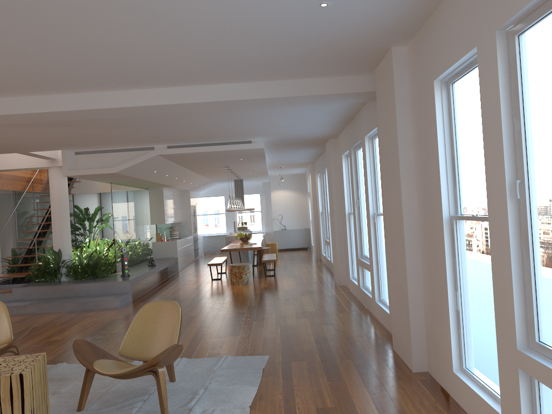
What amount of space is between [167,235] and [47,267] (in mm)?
5890

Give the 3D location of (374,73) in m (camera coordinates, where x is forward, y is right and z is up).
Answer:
(4.91, 1.02, 1.37)

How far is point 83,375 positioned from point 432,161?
3686 mm

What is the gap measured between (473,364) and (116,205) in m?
8.49

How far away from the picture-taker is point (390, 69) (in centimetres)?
422

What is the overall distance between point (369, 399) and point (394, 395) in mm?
205

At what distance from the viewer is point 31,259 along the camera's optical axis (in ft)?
32.9

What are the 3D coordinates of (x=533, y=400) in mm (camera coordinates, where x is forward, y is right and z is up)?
(2487, 1342, -1008)

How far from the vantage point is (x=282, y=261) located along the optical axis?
13.5m

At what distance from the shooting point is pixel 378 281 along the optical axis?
6.14 metres

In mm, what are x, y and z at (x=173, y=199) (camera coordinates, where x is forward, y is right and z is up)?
(14194, -3033, 216)

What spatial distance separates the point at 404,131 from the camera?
4106mm

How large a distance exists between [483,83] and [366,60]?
190cm

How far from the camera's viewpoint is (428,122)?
366 cm

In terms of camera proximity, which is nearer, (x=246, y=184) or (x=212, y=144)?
(x=212, y=144)

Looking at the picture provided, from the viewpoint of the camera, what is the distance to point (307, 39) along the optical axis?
12.4ft

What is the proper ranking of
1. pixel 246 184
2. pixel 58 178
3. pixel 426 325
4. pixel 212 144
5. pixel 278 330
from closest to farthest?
1. pixel 426 325
2. pixel 278 330
3. pixel 212 144
4. pixel 58 178
5. pixel 246 184

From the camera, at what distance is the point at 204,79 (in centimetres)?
473

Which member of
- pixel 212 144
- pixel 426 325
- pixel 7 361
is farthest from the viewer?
pixel 212 144

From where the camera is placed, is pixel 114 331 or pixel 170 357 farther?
pixel 114 331

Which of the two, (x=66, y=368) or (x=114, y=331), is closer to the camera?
(x=66, y=368)

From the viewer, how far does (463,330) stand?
344 centimetres

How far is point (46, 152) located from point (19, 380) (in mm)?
6524
